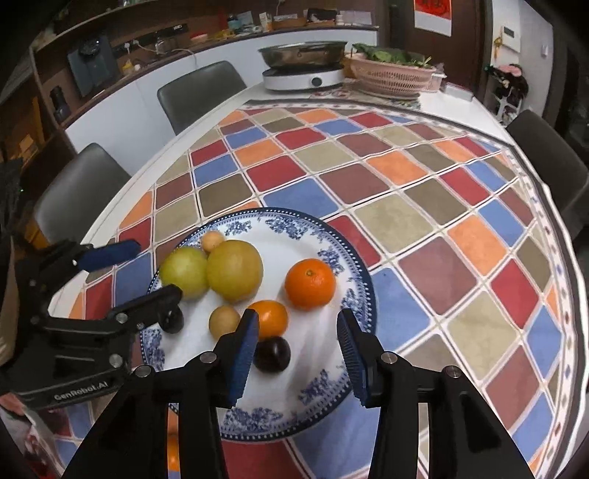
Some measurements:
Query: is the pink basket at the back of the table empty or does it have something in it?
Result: it has leafy greens in it.
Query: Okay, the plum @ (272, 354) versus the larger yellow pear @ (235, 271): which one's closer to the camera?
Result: the plum
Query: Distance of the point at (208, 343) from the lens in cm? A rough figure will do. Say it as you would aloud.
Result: eighteen centimetres
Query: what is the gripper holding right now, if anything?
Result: the gripper isn't holding anything.
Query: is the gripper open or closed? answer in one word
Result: open
